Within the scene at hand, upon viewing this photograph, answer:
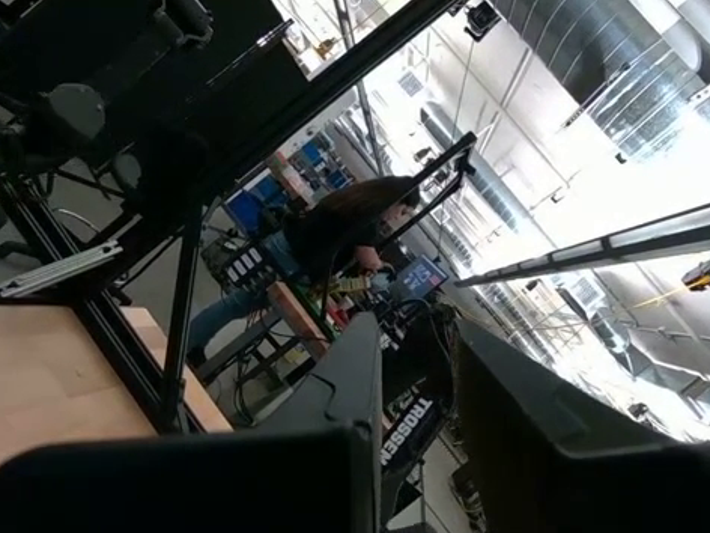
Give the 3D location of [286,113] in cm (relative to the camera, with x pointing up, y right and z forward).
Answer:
(22.3, -9.9, 71.7)

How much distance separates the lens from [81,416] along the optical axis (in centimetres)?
57.8

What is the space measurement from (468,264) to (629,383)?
6.410 ft

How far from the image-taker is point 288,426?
2.41 inches

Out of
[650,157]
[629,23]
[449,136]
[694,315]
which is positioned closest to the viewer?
[629,23]

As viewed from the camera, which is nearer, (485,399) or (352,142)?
(485,399)

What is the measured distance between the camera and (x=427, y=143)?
4588mm

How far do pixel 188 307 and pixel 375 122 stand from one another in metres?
4.174

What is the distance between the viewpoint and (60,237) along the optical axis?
0.792m

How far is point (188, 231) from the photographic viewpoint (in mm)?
726

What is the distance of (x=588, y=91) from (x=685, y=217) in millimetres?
954

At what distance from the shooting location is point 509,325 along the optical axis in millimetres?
4842

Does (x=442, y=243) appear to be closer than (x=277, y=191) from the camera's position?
No

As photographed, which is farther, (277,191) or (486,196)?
(486,196)

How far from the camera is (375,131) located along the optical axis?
4.624 m

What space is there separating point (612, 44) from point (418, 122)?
7.799 ft

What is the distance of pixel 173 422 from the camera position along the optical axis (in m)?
0.683

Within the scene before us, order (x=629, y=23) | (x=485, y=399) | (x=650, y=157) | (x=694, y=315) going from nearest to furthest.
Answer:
1. (x=485, y=399)
2. (x=629, y=23)
3. (x=650, y=157)
4. (x=694, y=315)

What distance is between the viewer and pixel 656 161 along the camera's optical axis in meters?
2.634

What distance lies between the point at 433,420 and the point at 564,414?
538 mm

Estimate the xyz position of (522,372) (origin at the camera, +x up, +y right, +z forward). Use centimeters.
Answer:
(-1.7, 2.7, 7.6)

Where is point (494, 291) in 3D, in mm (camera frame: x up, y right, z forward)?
(-248, 1400, 4838)

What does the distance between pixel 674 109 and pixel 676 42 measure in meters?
0.347
